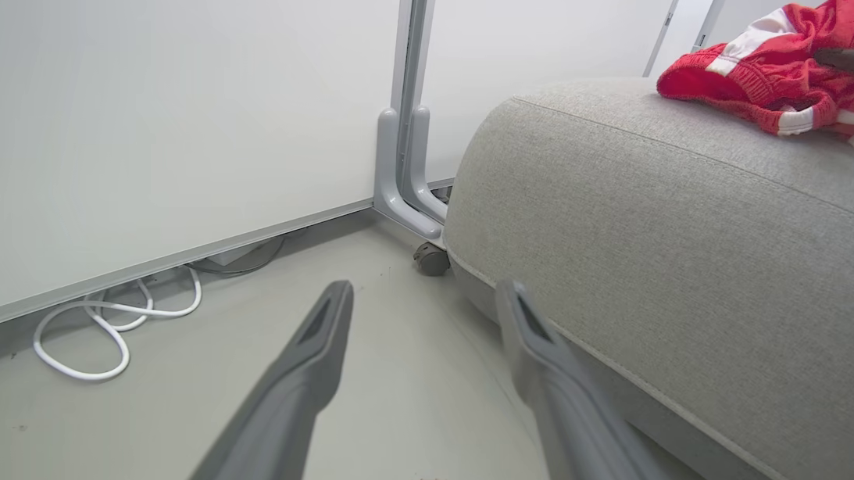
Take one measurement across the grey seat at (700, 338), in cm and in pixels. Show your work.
Actual size ≈ 33.0 cm
Endpoints: (677, 456), (743, 122)
Apparent size = √((743 - 677)² + (456 - 122)²) = 340 px
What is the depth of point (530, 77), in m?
0.88
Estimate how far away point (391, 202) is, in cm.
71.6
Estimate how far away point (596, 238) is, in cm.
36.5
